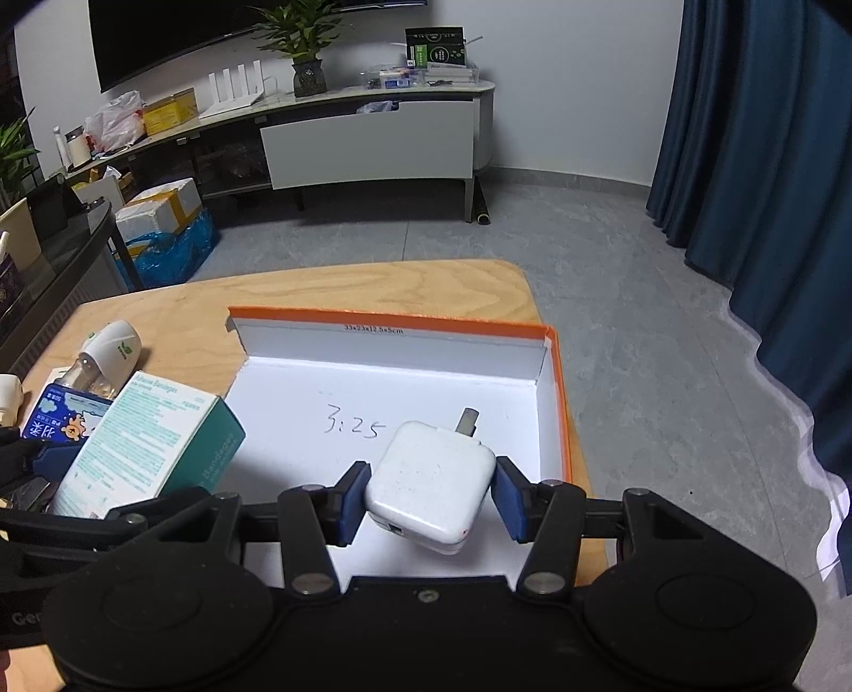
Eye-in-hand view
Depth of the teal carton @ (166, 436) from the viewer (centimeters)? 13.7 centimeters
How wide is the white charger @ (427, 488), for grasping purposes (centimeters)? 3.6 centimeters
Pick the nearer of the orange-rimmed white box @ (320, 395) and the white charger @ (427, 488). The white charger
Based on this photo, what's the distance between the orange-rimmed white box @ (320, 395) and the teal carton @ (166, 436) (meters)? 0.135 meters
